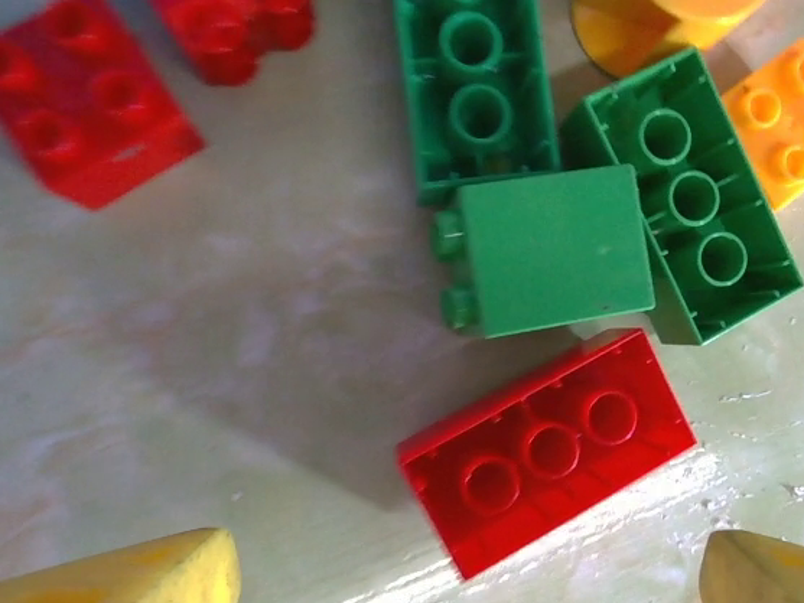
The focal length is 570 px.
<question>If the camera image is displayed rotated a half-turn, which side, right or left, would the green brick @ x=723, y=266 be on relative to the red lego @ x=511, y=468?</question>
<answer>Left.</answer>
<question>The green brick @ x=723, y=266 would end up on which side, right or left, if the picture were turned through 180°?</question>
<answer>Left.</answer>
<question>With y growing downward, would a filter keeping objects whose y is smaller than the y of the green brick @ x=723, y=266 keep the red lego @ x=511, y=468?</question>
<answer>No.</answer>
